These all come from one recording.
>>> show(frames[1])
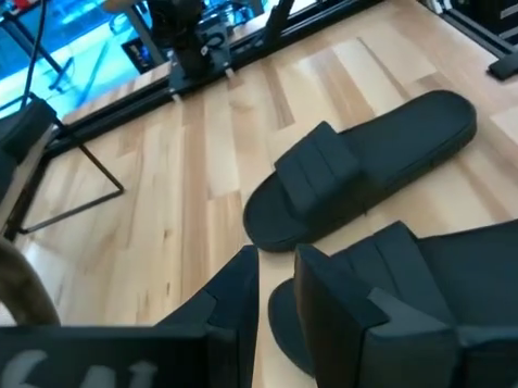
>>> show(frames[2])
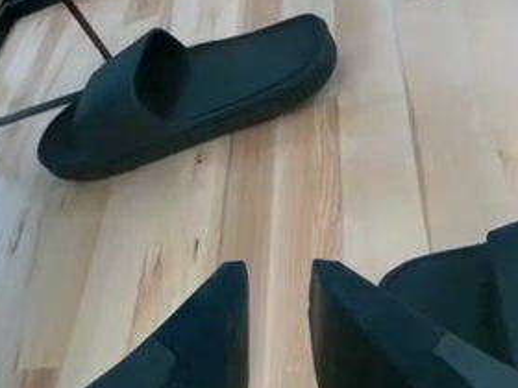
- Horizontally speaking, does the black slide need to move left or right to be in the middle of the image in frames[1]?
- left
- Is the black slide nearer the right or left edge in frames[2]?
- left
